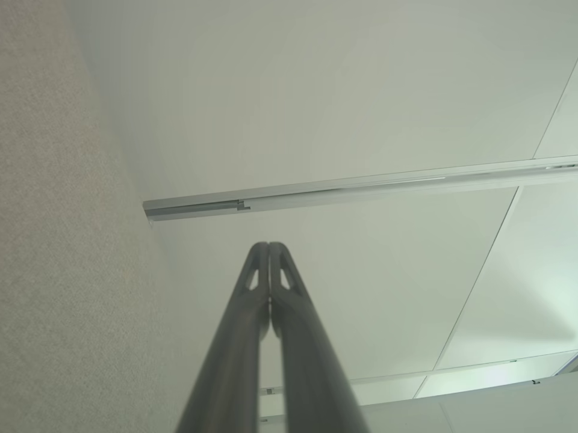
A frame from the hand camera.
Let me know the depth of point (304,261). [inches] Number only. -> 34.7
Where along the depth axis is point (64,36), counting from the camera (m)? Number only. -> 0.263
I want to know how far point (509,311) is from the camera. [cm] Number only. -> 115.0
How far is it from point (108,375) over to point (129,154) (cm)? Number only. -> 50.4
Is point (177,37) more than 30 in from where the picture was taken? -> nope
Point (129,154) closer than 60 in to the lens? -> yep
